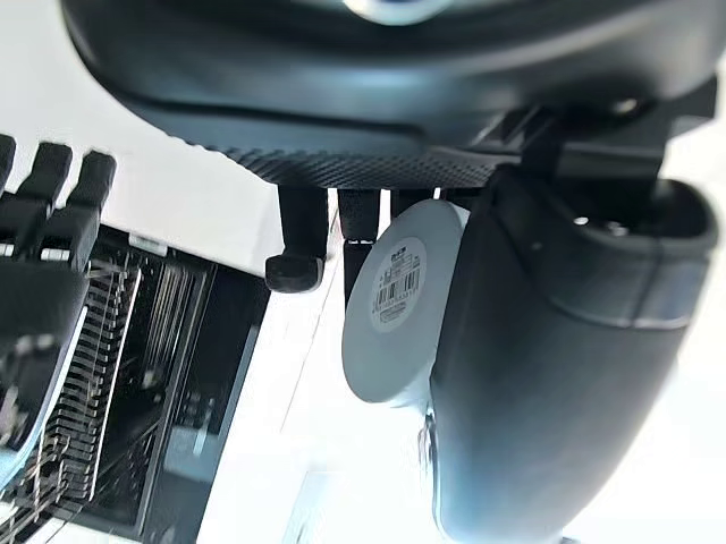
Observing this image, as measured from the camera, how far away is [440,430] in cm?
6.8

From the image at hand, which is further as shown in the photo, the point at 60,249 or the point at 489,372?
the point at 60,249

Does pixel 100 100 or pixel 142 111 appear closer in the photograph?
pixel 142 111

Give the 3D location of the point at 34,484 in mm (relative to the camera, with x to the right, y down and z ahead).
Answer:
(-588, 340, 551)

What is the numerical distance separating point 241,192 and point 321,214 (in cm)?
42.8

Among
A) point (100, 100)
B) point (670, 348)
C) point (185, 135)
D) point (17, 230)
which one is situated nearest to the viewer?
point (670, 348)

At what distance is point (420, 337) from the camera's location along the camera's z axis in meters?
0.080

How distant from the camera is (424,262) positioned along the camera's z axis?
8.9 centimetres

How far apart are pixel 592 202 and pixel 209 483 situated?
2.434 feet

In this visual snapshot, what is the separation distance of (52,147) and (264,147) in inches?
7.01

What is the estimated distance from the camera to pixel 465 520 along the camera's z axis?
0.221ft

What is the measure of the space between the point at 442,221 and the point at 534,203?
0.139 ft

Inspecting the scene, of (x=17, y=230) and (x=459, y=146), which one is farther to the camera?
(x=17, y=230)

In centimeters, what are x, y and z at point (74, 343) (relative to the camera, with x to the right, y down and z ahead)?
(-12.6, 2.4, 13.7)

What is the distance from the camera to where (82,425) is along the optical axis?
0.570 m

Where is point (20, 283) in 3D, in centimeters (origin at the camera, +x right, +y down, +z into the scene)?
(-13.9, -0.1, 12.8)

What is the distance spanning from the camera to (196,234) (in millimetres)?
515

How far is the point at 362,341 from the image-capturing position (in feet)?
0.347

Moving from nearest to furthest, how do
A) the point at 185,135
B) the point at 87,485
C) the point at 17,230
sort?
1. the point at 185,135
2. the point at 17,230
3. the point at 87,485

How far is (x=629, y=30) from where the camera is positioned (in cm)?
3.6

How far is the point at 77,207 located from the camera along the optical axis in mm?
162

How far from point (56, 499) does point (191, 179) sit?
24.11 inches

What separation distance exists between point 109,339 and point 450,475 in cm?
66.3
